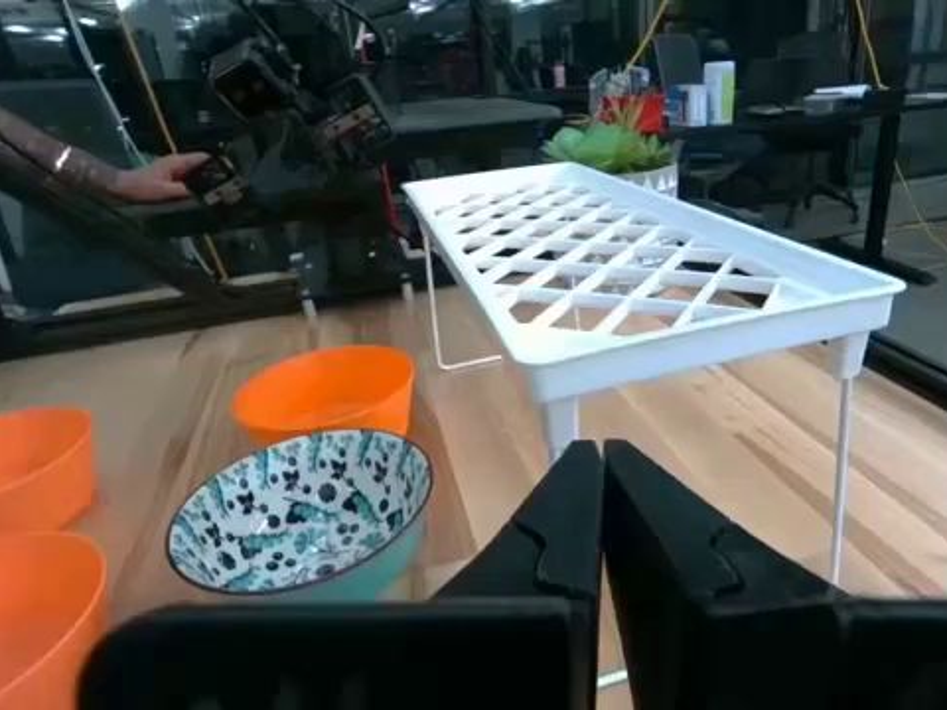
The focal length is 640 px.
**Tell me whether the jaws would still fall short of the top orange bowl seen at (342, 387) once pushed 20 cm along their axis. Return a boolean.**
True

**From the tips of the fingers, how far is it to the patterned bowl seen at (298, 529)? In cm, please.**
28.0

**Figure out whether the top orange bowl seen at (342, 387) lies left or right of the hand.**
left

